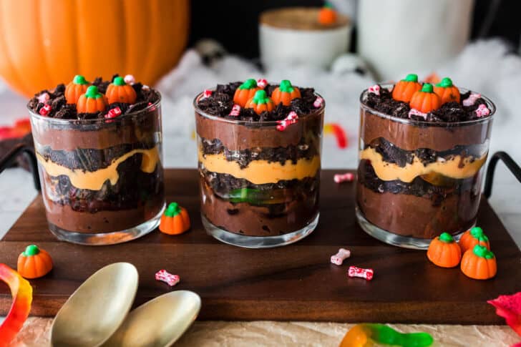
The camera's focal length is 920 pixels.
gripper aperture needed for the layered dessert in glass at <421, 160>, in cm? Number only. 7.5
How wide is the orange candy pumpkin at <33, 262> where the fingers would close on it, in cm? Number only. 2.0
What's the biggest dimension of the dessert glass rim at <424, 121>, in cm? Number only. 7.9
